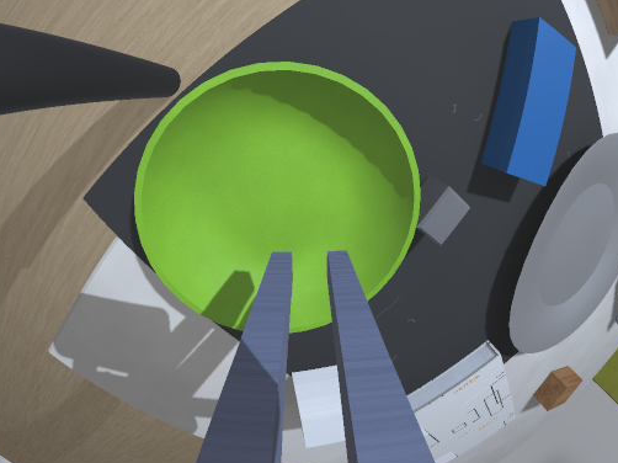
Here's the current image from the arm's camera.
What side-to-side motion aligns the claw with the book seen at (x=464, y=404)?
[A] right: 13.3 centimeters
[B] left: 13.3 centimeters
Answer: [A] right: 13.3 centimeters
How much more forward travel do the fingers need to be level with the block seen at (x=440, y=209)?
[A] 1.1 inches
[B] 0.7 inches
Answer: [A] 1.1 inches
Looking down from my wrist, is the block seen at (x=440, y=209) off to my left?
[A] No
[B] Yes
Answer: [A] No
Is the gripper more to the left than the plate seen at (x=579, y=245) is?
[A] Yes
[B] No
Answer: [A] Yes
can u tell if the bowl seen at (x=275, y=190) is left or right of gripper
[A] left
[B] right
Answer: [A] left
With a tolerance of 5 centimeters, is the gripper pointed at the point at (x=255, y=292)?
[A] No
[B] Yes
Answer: [B] Yes
